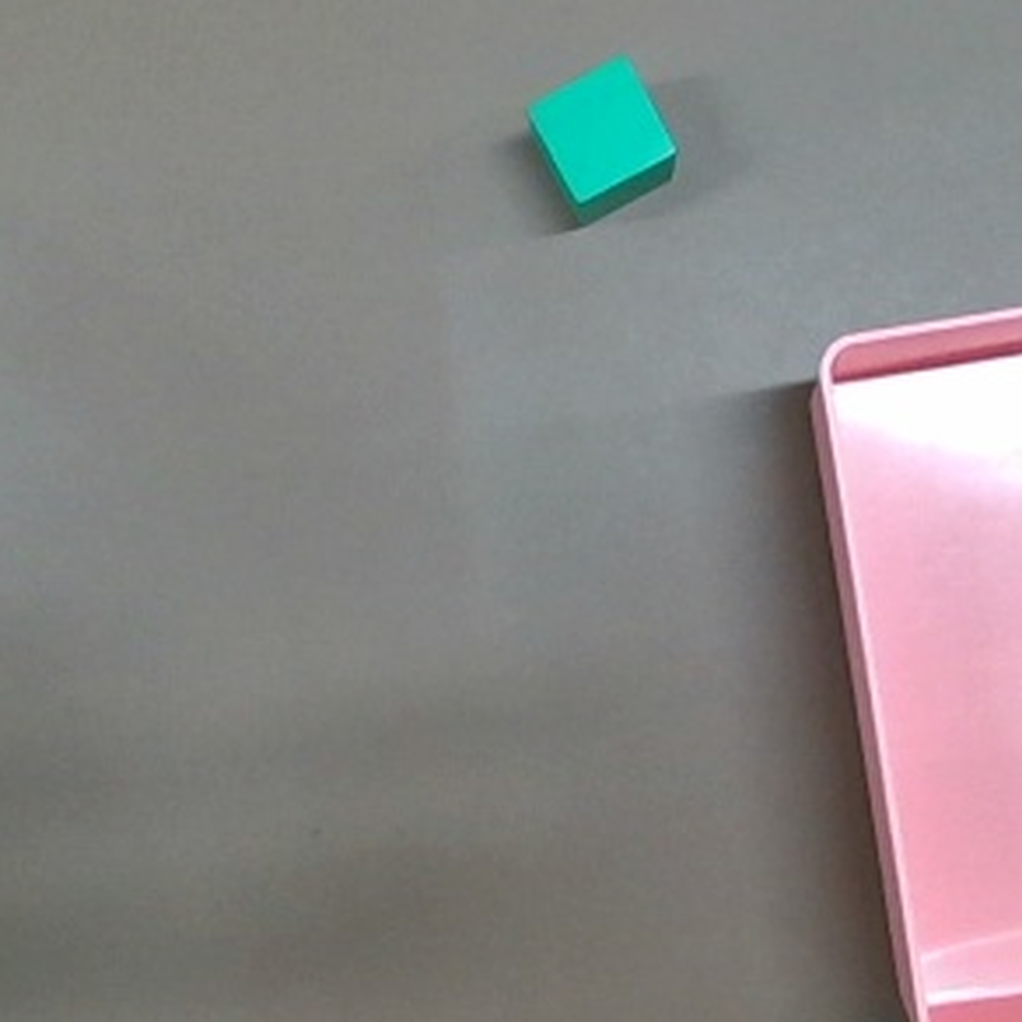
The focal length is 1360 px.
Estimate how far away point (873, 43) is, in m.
0.621
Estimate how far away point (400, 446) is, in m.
0.645
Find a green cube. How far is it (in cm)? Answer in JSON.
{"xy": [603, 134], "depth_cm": 59.3}
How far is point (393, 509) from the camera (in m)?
0.646
